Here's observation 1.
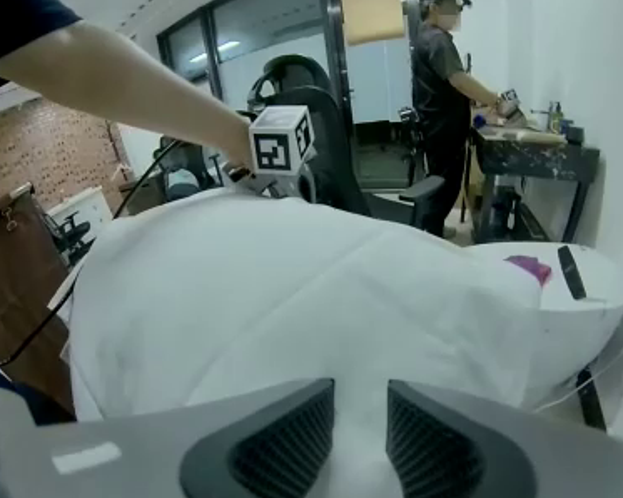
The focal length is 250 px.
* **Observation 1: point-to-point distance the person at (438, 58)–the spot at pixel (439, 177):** 58.9 cm
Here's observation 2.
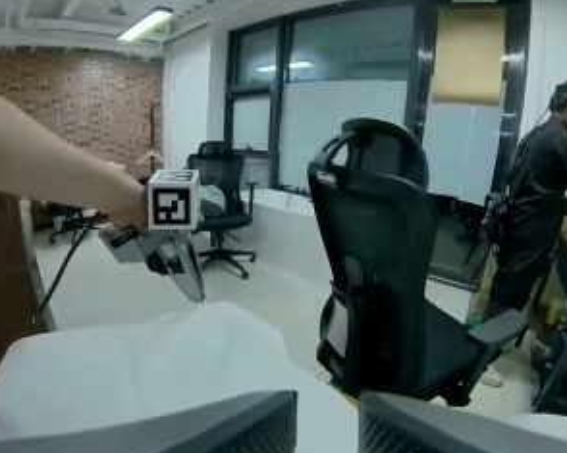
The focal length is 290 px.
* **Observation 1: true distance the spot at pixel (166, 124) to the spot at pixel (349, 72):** 268.7 cm
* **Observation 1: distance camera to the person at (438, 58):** 89.9 cm
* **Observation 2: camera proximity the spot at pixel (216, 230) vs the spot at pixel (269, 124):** The spot at pixel (216, 230)
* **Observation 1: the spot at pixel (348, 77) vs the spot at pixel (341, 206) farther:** The spot at pixel (348, 77)
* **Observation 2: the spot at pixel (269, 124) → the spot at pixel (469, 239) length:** 263.6 cm
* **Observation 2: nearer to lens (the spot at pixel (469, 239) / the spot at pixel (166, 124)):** The spot at pixel (469, 239)
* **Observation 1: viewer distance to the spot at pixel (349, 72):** 232.2 cm
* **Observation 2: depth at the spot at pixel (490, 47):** 182.6 cm
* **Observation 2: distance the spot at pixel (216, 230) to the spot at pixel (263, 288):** 60.3 cm
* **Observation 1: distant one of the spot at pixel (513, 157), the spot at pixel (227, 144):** The spot at pixel (513, 157)
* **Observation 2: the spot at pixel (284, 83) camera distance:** 336.2 cm
